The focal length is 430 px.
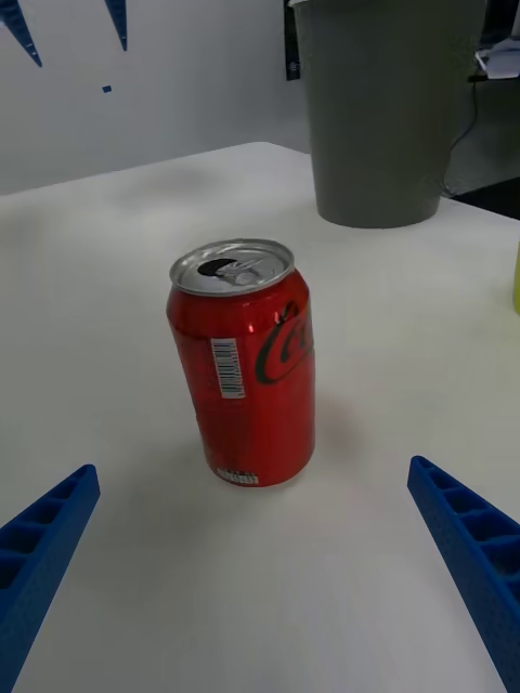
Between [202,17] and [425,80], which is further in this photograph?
[202,17]

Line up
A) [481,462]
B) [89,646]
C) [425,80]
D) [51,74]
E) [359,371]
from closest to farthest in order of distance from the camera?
[89,646] < [481,462] < [359,371] < [425,80] < [51,74]

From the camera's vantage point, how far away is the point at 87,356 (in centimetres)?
36.3

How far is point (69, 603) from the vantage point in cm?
19.6

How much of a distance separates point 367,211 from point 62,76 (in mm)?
1203

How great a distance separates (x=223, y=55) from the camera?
145.0cm

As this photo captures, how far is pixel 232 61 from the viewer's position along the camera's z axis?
1473 mm

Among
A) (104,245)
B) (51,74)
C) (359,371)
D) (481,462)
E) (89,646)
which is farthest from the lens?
(51,74)

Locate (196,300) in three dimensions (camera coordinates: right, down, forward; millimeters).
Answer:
(-25, -21, 179)

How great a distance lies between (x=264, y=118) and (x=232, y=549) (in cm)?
173.8

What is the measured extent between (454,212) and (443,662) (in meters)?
0.537

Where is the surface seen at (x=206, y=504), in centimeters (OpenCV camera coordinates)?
(-2.7, 8.5, 23.4)

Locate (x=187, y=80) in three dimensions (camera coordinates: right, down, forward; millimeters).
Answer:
(-230, -918, 1436)

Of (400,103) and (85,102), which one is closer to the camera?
(400,103)

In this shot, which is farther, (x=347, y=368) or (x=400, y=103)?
(x=400, y=103)

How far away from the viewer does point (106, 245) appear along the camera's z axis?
1.872 ft

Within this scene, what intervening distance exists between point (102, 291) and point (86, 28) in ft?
3.964

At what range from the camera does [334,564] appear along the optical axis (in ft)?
0.665

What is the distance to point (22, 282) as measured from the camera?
499mm

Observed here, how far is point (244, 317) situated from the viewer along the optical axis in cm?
17.5

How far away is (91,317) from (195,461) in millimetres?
224

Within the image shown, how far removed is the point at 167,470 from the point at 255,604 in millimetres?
95

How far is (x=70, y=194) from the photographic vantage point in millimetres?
795
